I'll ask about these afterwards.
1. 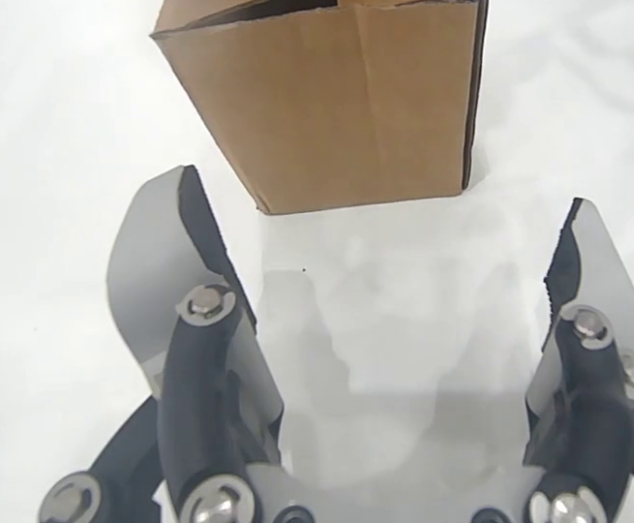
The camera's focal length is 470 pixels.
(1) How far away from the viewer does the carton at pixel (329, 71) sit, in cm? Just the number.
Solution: 11.9
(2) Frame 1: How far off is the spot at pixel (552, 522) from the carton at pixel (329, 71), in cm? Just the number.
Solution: 10.7
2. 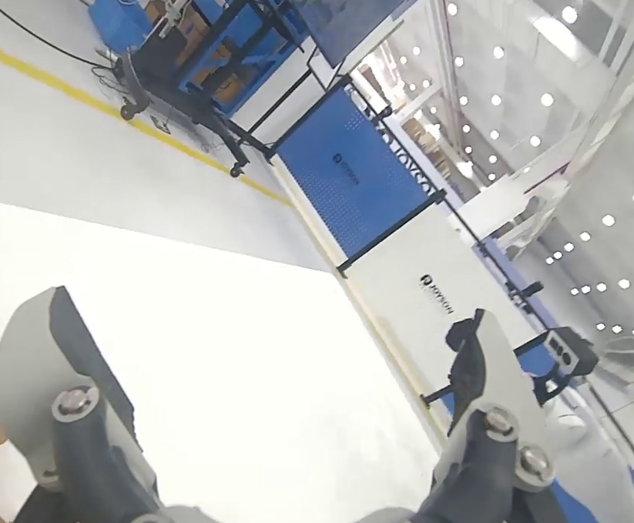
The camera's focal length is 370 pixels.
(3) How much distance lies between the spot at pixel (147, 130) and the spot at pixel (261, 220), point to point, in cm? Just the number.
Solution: 98.1
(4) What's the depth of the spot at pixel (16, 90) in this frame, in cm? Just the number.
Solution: 137.7
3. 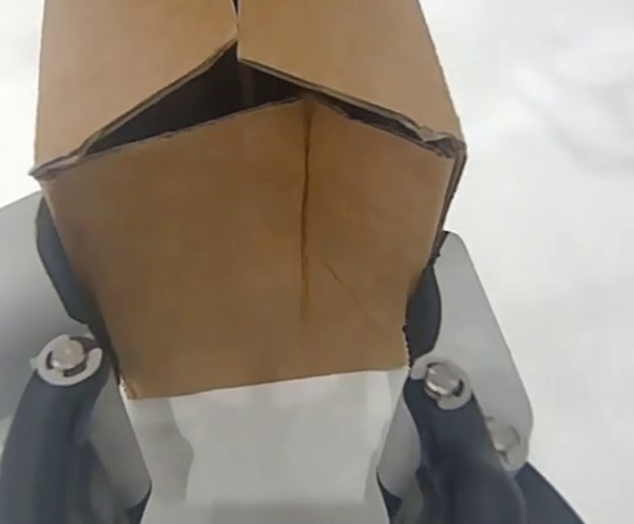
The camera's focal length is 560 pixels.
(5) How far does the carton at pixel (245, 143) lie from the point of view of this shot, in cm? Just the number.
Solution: 8.9
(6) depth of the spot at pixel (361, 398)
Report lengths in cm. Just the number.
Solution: 15.1
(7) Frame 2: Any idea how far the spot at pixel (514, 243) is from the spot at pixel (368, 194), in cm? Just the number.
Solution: 428.3
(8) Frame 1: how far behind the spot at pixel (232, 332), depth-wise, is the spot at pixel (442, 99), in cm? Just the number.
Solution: 4.2
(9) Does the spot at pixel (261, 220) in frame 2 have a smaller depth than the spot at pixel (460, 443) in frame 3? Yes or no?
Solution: No.
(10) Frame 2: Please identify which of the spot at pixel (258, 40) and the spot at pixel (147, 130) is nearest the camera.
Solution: spot at pixel (147, 130)
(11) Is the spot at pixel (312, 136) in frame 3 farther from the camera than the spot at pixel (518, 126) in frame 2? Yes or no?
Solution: No.
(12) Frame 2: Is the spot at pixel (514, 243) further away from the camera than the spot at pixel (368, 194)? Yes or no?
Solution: Yes.
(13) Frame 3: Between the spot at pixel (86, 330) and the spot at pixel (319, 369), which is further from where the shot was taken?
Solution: spot at pixel (319, 369)
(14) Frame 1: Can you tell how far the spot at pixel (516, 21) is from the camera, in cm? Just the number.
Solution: 20.8
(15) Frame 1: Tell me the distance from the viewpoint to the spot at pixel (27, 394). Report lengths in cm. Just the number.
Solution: 17.5
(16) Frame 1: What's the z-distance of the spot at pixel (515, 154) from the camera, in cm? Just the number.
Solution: 17.2
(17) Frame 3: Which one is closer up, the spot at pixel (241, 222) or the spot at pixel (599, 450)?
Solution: spot at pixel (241, 222)
